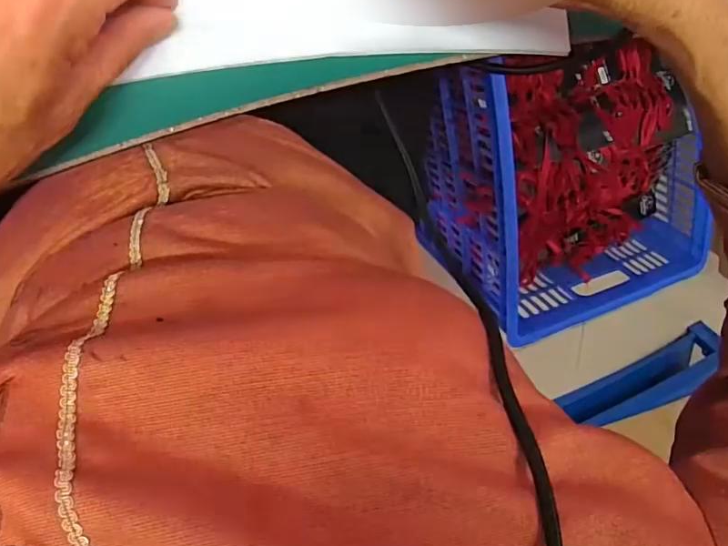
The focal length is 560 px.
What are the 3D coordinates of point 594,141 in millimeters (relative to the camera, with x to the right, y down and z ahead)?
(366, -199, 797)

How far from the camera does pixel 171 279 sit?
199 mm

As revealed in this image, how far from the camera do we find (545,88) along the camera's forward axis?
0.79 meters

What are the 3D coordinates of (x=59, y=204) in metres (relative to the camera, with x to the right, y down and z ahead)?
(-0.167, -0.041, 0.277)

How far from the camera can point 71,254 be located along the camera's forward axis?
0.769ft

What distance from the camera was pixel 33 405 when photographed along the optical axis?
0.15m

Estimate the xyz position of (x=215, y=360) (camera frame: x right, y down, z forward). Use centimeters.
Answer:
(-4.6, 2.7, 16.8)

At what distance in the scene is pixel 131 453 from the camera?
0.15m

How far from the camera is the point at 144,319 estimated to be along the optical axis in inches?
7.33

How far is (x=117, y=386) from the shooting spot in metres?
0.16

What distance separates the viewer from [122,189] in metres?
0.28

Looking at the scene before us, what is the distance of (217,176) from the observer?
0.28 m
